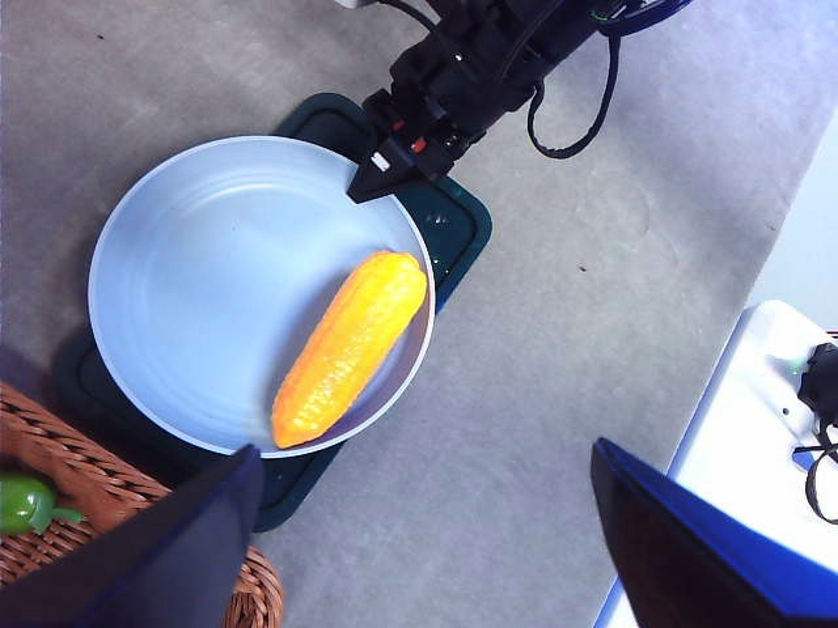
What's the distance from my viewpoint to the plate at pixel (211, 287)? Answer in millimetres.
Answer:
379 millimetres
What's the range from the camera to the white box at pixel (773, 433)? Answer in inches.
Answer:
17.8 inches
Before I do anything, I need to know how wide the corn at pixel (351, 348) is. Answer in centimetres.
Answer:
4.5 centimetres
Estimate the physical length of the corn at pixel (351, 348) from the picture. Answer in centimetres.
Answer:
13.8 centimetres
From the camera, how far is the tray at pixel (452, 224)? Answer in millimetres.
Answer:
433 millimetres
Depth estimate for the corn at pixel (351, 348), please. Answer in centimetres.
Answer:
34.6 centimetres
